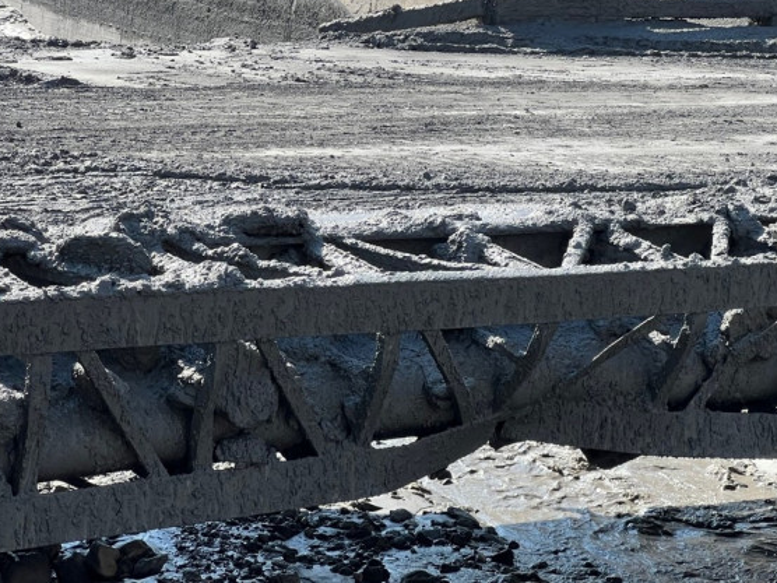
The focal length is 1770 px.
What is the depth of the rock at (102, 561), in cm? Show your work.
Edges: (102, 542), (102, 580)
Physical size ~ 17.0 cm
Size in the image = 580 - 542 = 38 px
Distance = focal length * physical size / size in the image = 1770 * 17.0 / 38 = 791.8 cm
